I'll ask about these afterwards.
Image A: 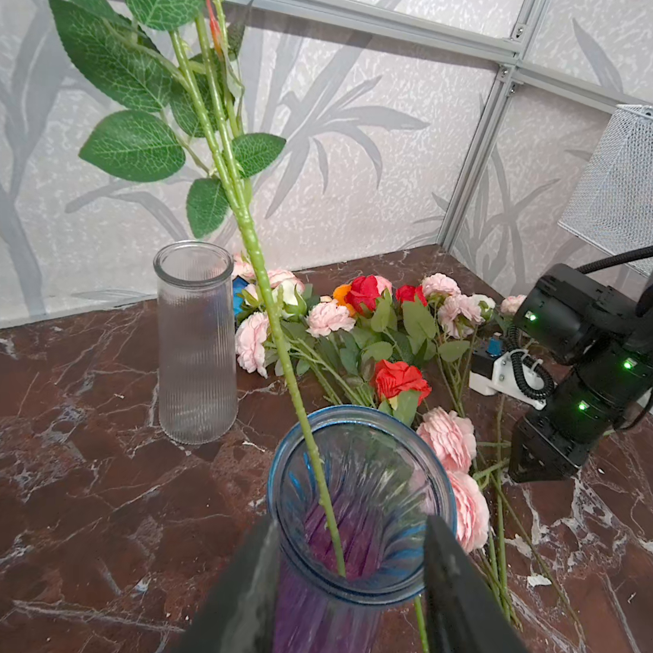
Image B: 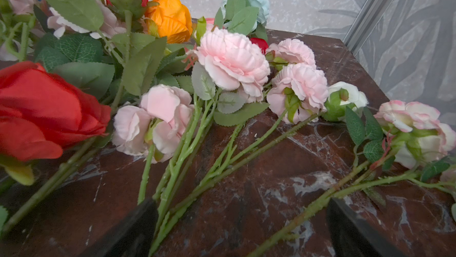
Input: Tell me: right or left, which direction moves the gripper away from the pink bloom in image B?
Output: left
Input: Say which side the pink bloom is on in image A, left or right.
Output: right
